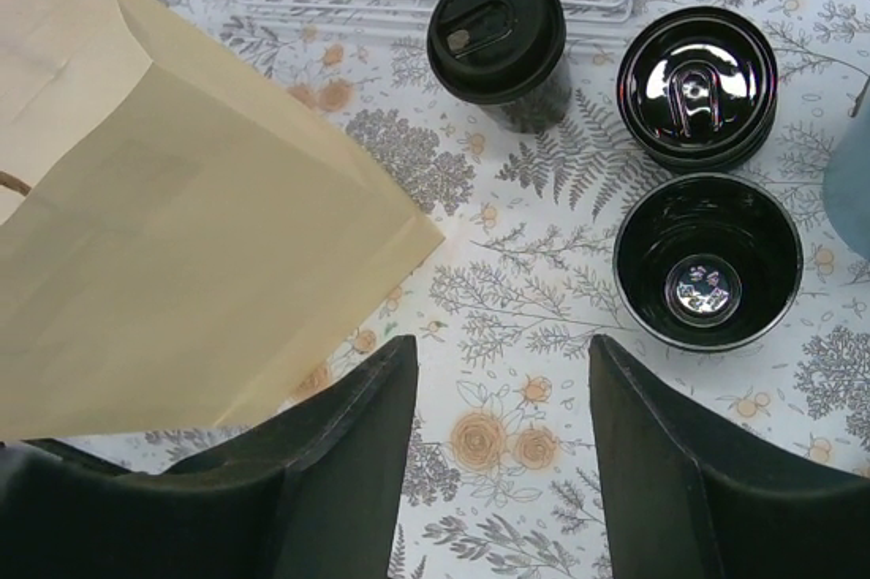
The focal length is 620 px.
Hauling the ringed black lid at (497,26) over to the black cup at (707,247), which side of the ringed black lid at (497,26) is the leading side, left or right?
right
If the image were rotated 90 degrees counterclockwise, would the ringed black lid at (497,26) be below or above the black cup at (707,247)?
below
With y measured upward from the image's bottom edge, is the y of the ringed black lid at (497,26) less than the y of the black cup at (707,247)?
no
